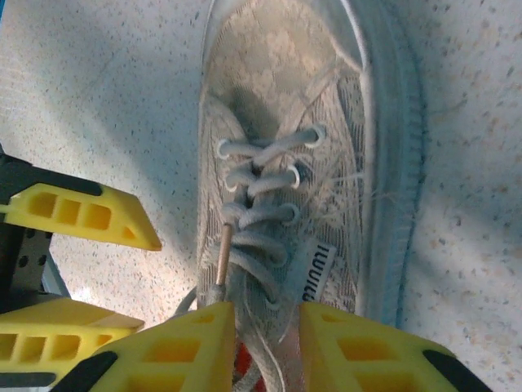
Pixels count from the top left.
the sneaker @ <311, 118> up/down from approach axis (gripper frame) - 5 centimeters up
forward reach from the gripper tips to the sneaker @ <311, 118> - 5 centimeters
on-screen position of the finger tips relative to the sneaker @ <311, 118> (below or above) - below
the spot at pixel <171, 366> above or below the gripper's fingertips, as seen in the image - below
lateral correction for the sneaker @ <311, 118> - right
